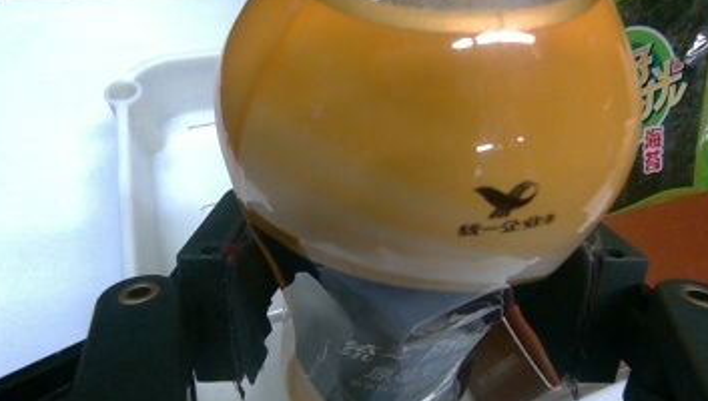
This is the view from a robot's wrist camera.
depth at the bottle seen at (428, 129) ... 5.6 cm
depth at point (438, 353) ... 8.4 cm
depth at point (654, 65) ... 18.3 cm
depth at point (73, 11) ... 29.4 cm
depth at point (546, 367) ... 12.6 cm
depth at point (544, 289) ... 8.7 cm
